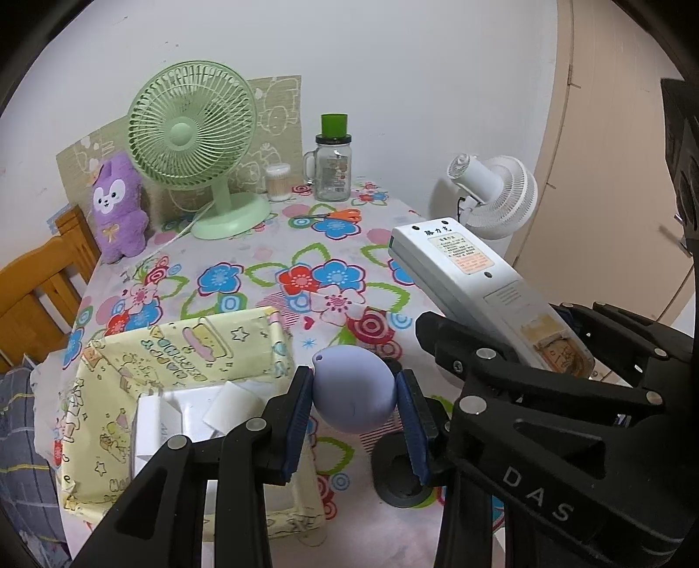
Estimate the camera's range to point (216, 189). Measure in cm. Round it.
~43 cm
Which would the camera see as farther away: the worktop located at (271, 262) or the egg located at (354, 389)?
The worktop
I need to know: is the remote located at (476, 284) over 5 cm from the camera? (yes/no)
Yes
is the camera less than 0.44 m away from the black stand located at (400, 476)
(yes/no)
Yes
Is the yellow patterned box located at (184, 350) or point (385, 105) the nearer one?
The yellow patterned box located at (184, 350)
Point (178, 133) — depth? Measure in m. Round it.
~0.25 m
